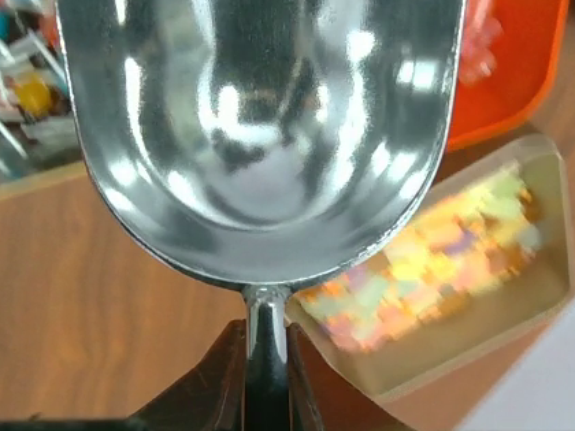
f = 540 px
Query: Looking at this photo, is point [504, 289] farther from the camera than point [130, 144]?
(a) Yes
(b) No
Result: (a)
Query: Looking at this photo, is point [144, 379] farther from the camera than point [304, 163]?
(a) Yes
(b) No
Result: (a)
Query: Looking at this photo, is point [535, 392] farther from the camera than point [32, 89]?
(a) No
(b) Yes
Result: (b)
Query: What's the depth to point [363, 32]?
(a) 3.5in
(b) 7.4in
Result: (a)
